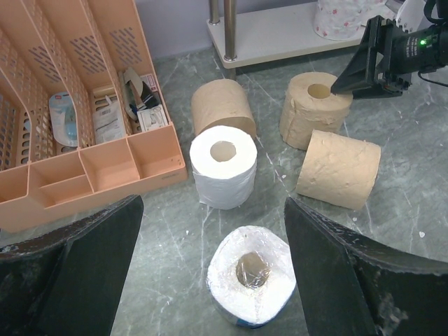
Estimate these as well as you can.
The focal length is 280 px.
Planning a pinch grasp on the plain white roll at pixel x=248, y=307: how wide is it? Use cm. 9.7
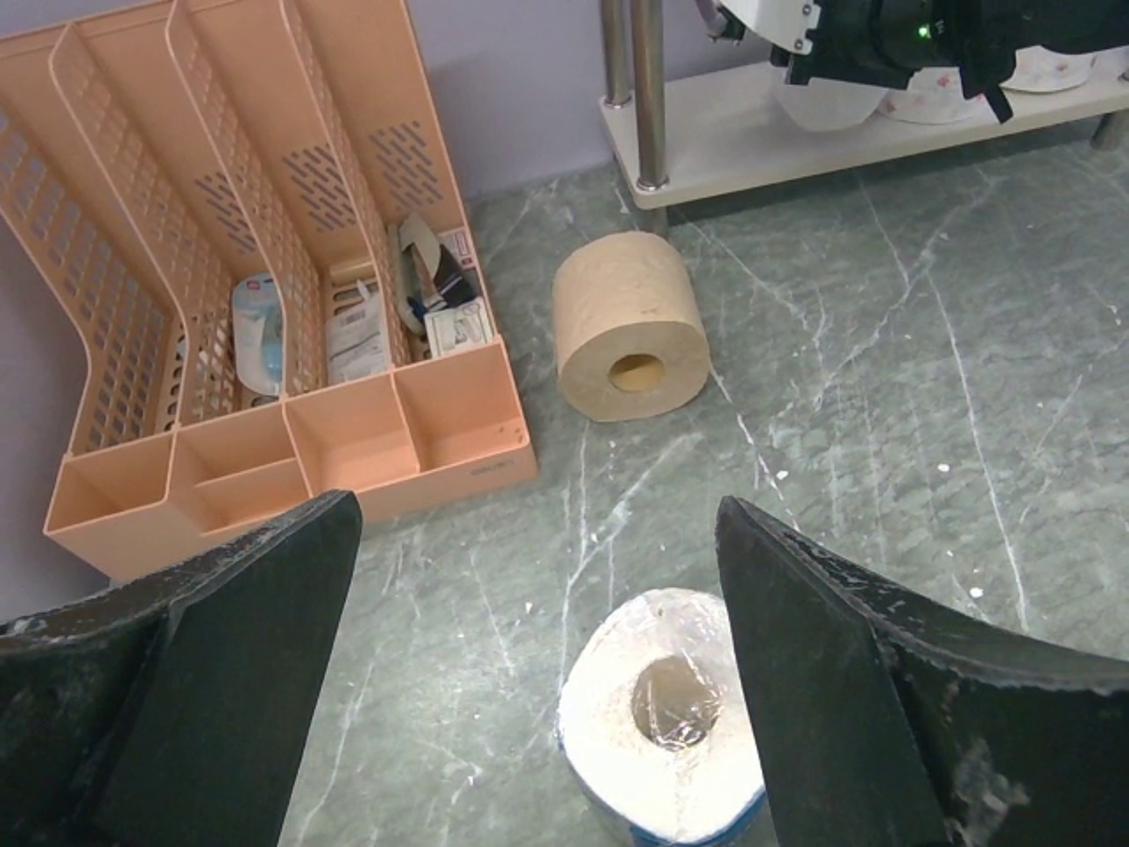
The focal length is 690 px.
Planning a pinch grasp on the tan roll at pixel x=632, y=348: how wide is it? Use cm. 10.4
